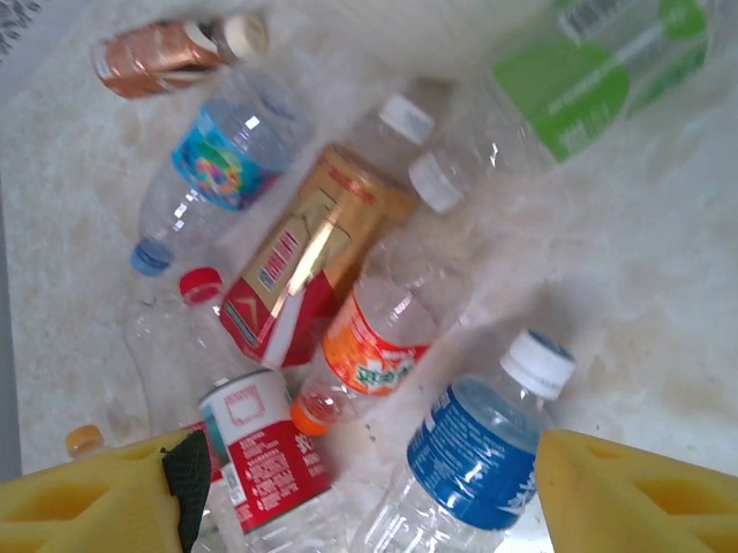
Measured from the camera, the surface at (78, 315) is 53.4 cm away.
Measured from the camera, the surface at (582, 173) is 24.0 cm away.
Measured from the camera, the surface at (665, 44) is 17.9 cm away.
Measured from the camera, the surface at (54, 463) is 55.2 cm away.
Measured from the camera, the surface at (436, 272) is 23.0 cm away.
